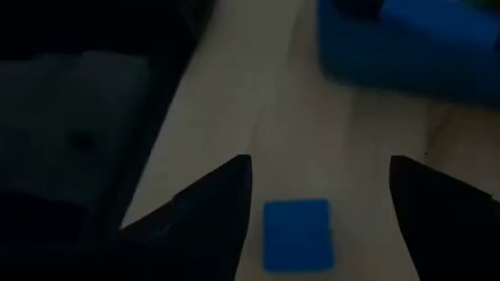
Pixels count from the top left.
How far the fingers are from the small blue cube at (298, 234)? 2.1 in
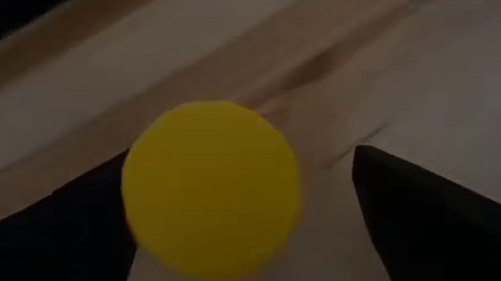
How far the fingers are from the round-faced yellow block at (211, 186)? 1.9 in
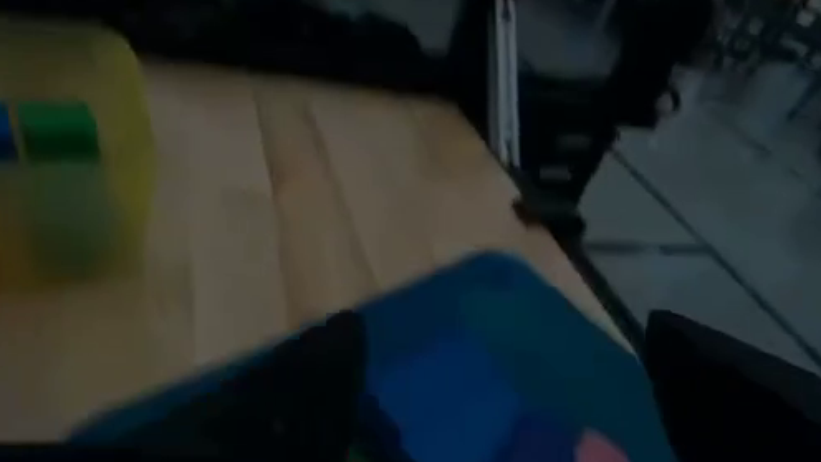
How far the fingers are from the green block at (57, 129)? 8.7 in
